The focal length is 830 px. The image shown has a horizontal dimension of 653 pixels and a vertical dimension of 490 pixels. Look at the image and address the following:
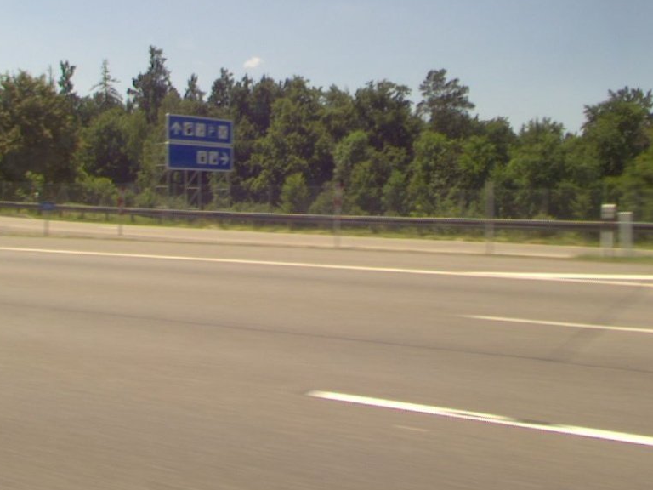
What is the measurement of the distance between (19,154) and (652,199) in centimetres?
4150

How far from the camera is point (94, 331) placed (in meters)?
8.29

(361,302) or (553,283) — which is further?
(553,283)

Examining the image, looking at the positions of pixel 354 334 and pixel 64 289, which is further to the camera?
pixel 64 289

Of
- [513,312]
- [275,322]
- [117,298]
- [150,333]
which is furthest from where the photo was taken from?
[117,298]

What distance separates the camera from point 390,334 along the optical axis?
8233 mm

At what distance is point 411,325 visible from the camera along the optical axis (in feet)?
29.0

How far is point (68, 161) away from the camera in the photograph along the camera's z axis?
56.2 m

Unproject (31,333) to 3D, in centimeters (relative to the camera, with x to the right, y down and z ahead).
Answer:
(-297, 85, 823)

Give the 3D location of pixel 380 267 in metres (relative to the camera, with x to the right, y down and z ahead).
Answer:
(0.87, 0.35, 14.28)

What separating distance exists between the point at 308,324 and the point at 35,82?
51.0 m

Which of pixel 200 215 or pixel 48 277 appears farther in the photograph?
pixel 200 215

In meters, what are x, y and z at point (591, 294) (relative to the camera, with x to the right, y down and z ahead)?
(3.39, 0.60, 11.21)

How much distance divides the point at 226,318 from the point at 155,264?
5.97m

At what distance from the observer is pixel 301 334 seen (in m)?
8.21

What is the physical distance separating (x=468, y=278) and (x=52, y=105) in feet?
156

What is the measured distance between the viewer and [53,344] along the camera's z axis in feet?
25.0

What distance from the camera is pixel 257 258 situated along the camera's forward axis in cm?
1597

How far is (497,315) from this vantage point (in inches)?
378

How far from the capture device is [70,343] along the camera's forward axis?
7.70 m

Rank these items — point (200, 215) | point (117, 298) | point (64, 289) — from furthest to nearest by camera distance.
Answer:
point (200, 215) → point (64, 289) → point (117, 298)

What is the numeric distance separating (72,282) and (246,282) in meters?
2.61

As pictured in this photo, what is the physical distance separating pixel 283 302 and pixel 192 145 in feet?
103
